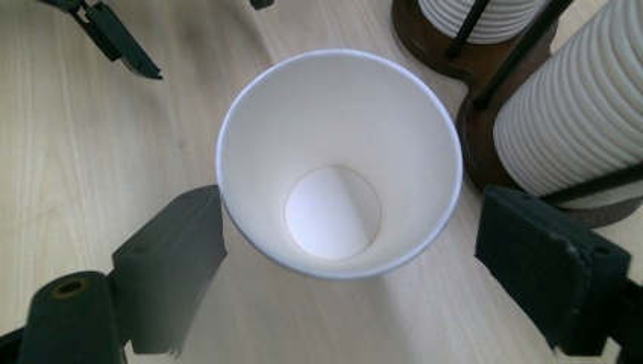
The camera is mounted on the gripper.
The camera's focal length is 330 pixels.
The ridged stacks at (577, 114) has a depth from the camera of 0.128m.
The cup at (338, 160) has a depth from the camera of 0.165m.
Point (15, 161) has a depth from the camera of 0.200m.
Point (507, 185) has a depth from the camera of 0.179m.
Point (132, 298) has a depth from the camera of 0.062m.
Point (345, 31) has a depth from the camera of 0.227m.
